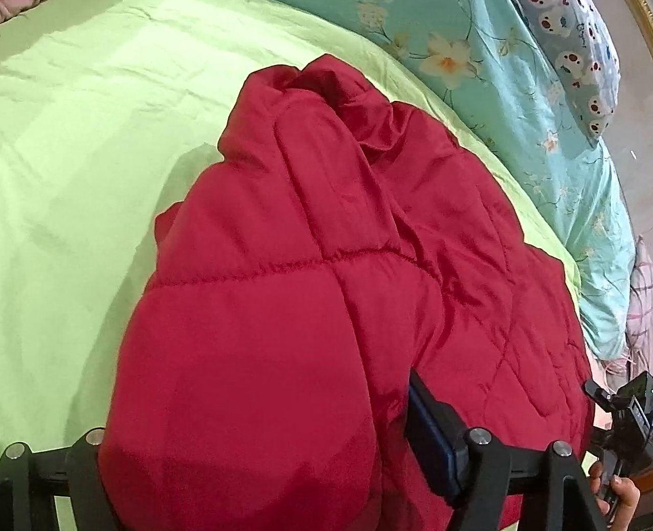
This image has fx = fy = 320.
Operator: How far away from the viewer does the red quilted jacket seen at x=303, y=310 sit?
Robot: Approx. 10.0 centimeters
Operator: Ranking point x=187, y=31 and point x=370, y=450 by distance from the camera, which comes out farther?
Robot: Point x=187, y=31
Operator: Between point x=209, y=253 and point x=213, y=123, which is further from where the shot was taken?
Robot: Point x=213, y=123
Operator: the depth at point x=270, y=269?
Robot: Approx. 10.3 centimeters
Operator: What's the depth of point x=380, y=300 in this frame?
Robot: Approx. 11.2 centimeters
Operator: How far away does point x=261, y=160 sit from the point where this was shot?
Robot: Approx. 11.8 centimeters
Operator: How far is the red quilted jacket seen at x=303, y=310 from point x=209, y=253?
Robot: Approx. 3.6 centimeters
